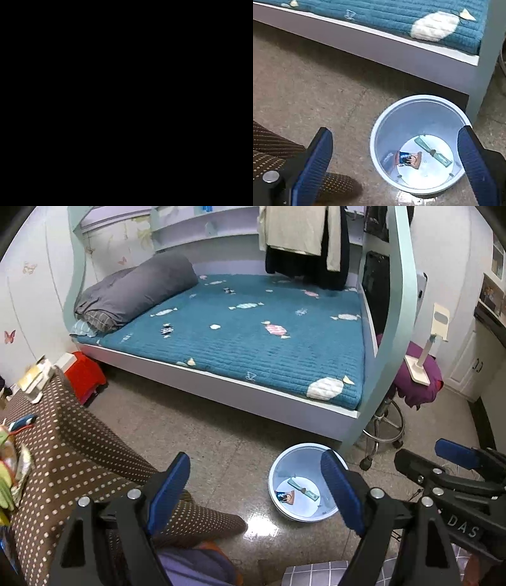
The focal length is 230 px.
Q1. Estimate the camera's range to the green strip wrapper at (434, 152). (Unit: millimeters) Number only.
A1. 765

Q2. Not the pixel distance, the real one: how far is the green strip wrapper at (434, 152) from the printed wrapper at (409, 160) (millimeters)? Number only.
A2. 89

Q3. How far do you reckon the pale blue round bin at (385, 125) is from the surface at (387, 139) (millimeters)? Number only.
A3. 78

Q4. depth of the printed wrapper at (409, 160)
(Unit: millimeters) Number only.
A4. 767

